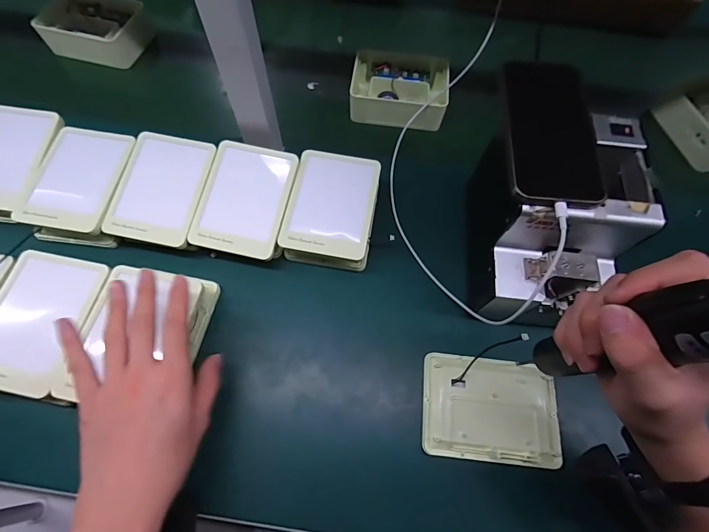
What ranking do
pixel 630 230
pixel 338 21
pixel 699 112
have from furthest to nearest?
pixel 338 21 → pixel 699 112 → pixel 630 230

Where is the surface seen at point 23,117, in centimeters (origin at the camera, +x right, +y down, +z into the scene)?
(-42.2, -18.9, 46.1)

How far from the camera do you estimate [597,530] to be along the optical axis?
1.086 ft

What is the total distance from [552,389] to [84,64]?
0.825 metres

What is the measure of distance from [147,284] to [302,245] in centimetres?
15.7

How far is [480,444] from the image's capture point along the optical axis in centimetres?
35.4

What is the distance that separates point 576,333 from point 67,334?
0.390 meters

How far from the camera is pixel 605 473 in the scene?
263 millimetres

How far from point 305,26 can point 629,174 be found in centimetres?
59.2

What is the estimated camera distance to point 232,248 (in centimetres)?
41.4

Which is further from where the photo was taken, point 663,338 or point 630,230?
point 630,230

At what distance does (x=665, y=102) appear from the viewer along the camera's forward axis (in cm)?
54.0

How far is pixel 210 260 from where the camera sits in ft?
1.431

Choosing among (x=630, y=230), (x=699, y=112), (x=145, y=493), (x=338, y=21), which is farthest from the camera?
(x=338, y=21)

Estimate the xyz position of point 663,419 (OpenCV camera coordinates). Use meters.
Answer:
(0.185, 0.092, 0.217)

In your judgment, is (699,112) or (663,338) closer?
(663,338)

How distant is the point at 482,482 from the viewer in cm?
35.7

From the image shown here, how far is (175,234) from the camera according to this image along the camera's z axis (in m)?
0.411

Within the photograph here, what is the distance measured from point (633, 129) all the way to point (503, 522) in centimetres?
39.2

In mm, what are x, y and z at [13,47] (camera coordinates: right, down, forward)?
(-533, -341, 566)

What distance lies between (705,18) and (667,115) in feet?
2.016

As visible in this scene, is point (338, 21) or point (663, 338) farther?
point (338, 21)

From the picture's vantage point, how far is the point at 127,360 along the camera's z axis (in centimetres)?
29.6
